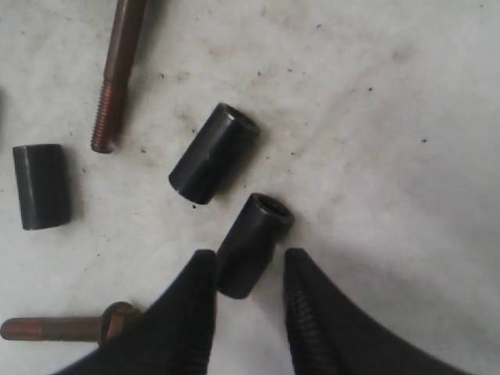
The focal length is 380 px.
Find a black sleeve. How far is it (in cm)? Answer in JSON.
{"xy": [254, 244], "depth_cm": 12.3}
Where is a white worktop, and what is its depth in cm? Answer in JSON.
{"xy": [391, 117], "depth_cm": 12.4}
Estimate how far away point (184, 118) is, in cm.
14.5
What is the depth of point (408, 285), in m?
0.127
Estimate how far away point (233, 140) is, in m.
0.127
